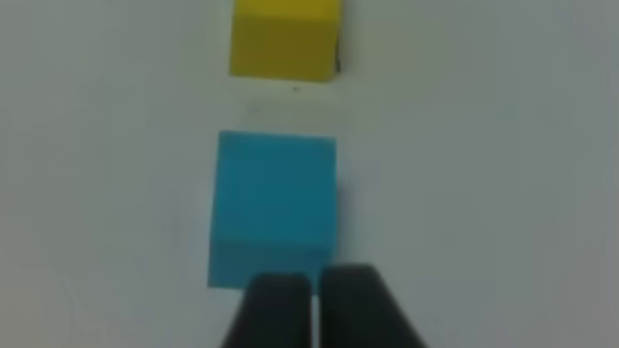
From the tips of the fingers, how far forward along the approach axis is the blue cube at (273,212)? Approx. 20.7 cm
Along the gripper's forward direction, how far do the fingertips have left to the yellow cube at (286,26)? Approx. 27.7 cm
